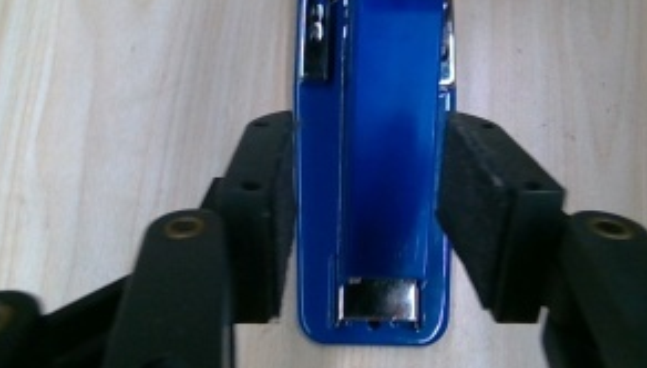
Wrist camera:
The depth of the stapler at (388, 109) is 112 millimetres.
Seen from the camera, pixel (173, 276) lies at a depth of 66 millimetres.
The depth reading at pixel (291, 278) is 165 millimetres.
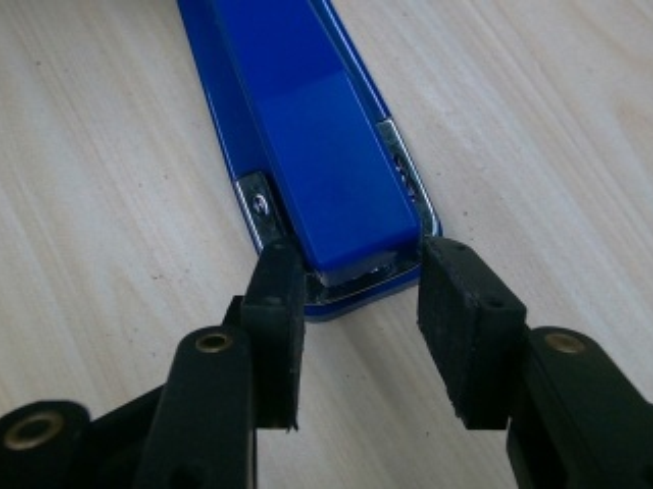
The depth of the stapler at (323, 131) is 105 millimetres.
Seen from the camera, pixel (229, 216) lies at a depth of 151 millimetres.
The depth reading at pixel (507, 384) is 76 millimetres.
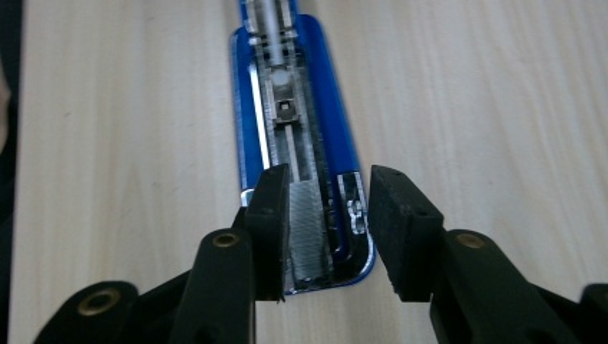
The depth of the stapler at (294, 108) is 130 millimetres.
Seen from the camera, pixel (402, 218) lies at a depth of 73 millimetres.
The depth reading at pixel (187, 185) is 157 millimetres.
